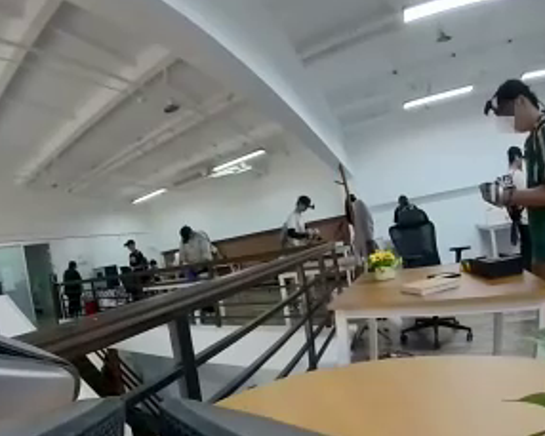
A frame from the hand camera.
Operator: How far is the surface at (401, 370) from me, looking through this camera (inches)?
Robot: 26.1 inches
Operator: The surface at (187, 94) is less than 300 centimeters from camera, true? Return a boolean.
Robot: false
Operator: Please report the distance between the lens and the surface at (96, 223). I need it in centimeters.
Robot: 560.6 centimeters
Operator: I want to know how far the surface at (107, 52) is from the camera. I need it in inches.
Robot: 116.2 inches
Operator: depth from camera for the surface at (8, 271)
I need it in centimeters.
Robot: 413.4 centimeters
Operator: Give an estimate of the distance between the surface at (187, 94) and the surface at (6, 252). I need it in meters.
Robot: 4.860 meters
